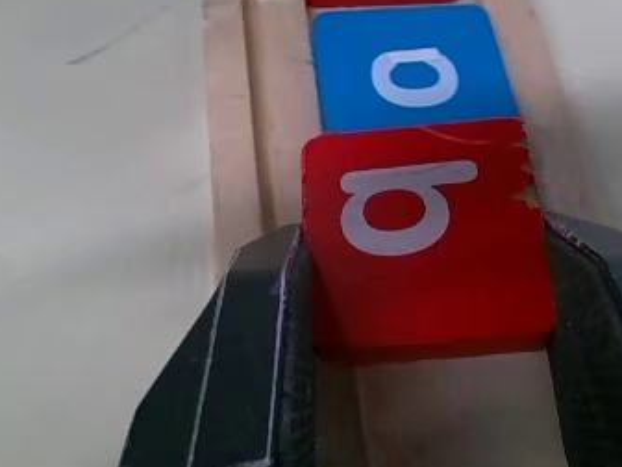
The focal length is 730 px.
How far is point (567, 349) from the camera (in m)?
0.09
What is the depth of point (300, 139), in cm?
11.9
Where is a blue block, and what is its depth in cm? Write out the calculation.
Pixel: (406, 65)
Endpoints: (317, 73), (503, 57)
Apparent size = sqrt((503 - 317)^2 + (73 - 57)^2) = 187 px
Actual size ≈ 3.2 cm
Depth = focal length * actual size / apparent size = 730 * 3.2 / 187 = 12.5 cm
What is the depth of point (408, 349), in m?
0.10
